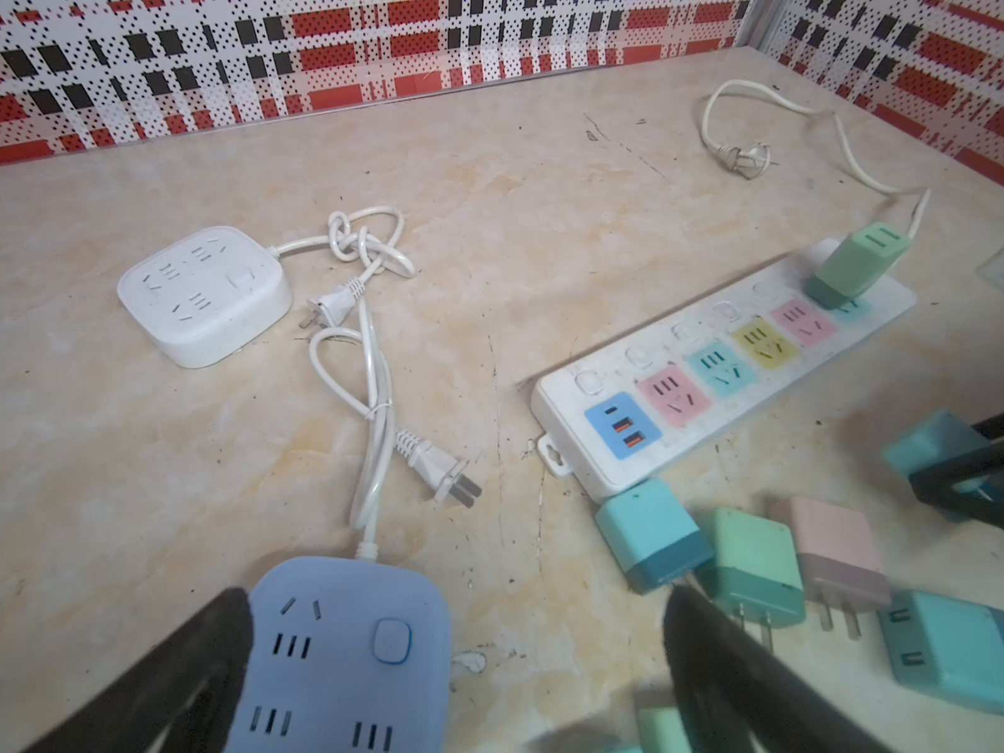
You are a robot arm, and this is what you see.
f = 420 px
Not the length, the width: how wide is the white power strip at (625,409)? 82 mm.
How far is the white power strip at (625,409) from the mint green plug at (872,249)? 192 mm.
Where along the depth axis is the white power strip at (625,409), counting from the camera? 257 mm.
